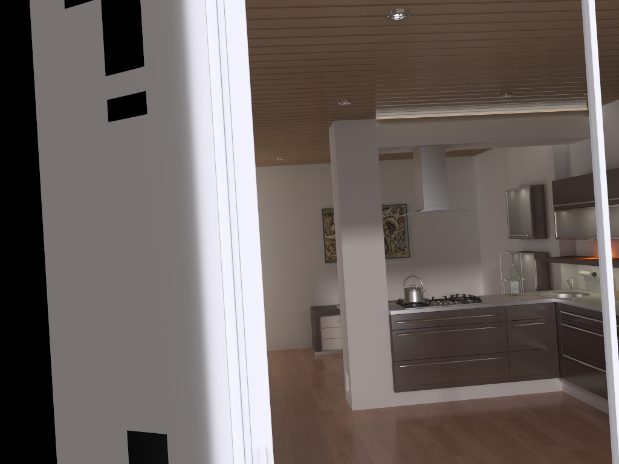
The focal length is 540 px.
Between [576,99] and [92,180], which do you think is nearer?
[92,180]

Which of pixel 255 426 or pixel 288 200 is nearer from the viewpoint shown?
pixel 255 426

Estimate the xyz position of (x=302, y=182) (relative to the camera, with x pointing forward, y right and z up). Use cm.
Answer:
(791, -10, 73)

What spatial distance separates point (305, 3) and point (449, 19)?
0.79 meters

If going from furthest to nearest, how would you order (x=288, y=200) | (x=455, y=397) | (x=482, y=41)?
(x=288, y=200)
(x=455, y=397)
(x=482, y=41)

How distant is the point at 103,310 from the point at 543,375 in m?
4.69

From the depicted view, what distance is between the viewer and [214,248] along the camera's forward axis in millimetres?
1472

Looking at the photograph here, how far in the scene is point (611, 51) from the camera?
3432 millimetres

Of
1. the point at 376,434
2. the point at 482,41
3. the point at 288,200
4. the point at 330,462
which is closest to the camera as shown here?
the point at 482,41

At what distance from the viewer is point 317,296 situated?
7910mm

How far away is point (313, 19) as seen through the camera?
2619 mm

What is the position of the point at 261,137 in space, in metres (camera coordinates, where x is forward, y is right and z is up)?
(5.59, -0.50, 0.99)

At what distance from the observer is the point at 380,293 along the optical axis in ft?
16.4

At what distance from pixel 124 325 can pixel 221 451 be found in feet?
1.42

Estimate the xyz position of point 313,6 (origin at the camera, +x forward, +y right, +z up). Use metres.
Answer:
(2.48, 0.02, 1.04)

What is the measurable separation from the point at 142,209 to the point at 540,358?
463 cm

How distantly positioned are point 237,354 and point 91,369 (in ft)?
1.28

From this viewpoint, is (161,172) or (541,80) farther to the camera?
(541,80)

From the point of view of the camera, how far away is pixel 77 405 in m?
1.44

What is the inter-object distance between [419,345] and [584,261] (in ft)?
5.71

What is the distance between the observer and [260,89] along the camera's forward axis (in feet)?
12.4

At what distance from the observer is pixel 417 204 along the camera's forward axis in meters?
5.34

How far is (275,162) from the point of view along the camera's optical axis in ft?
24.6
